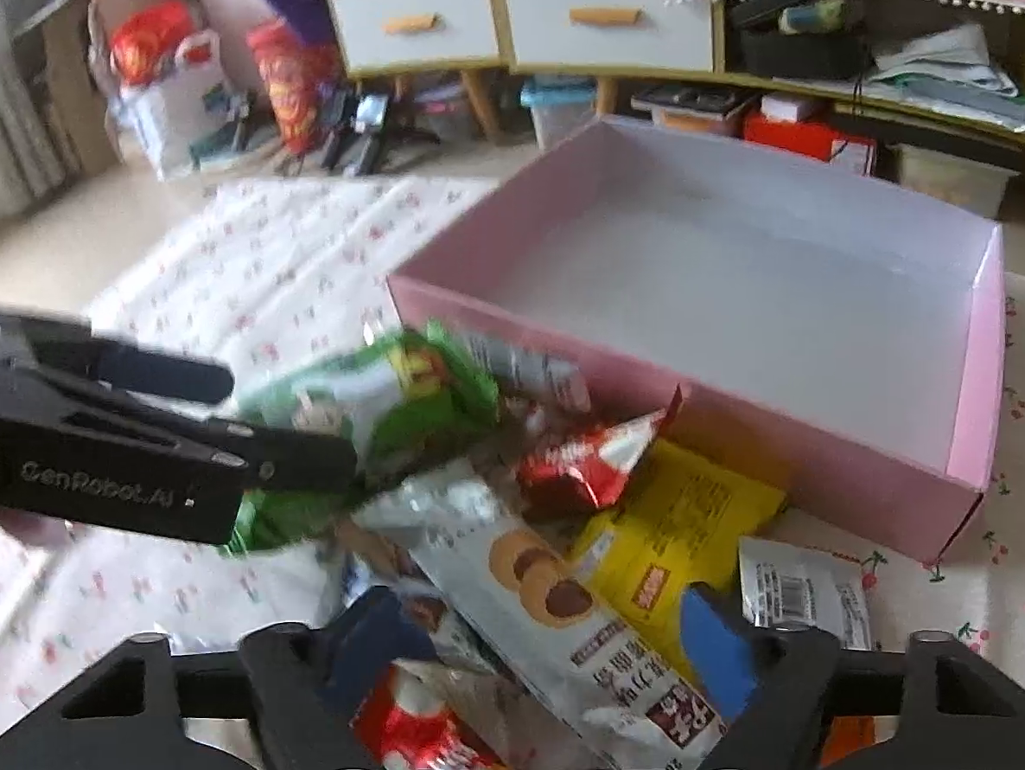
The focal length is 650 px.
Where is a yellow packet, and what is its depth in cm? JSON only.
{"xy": [682, 514], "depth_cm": 20.9}
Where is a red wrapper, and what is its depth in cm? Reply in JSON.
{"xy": [409, 728], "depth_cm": 16.3}
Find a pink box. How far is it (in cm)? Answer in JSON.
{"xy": [822, 314], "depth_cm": 29.3}
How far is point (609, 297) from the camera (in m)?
0.32
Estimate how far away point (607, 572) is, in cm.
19.9
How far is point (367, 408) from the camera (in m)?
0.21
